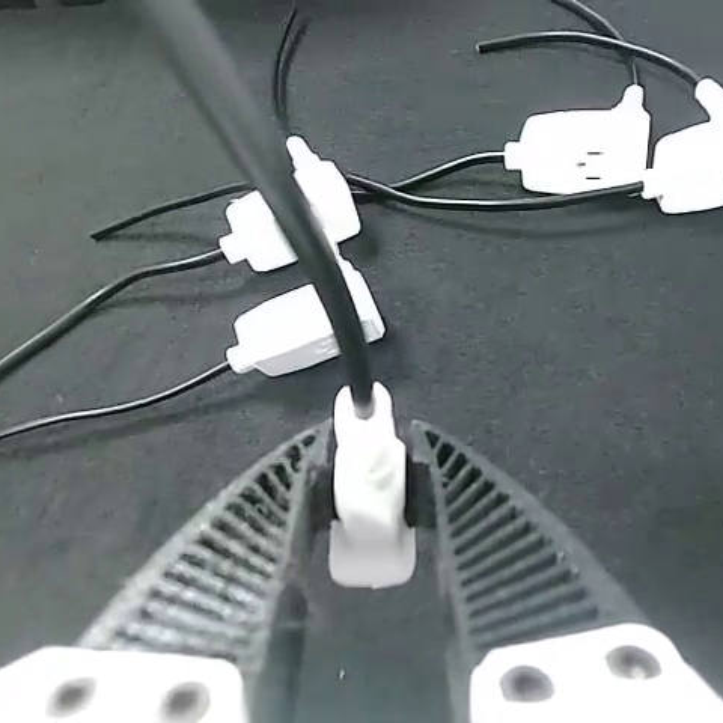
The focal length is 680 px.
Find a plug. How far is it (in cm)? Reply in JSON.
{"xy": [366, 520], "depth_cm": 12.1}
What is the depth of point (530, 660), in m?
0.076
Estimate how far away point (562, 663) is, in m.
0.076
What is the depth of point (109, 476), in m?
0.251
